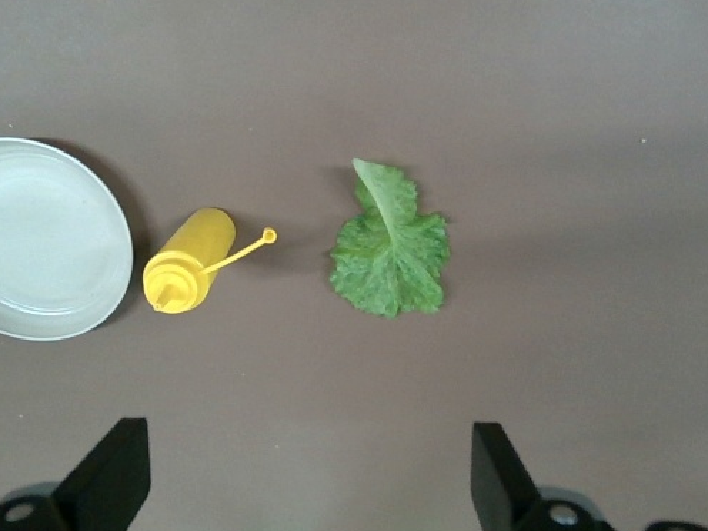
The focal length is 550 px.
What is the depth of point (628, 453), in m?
0.61
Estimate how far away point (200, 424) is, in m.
0.59
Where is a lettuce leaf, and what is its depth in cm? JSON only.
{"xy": [391, 253], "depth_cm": 51.6}
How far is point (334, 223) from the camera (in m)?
0.53
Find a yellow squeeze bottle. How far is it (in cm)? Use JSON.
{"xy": [179, 277], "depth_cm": 38.5}
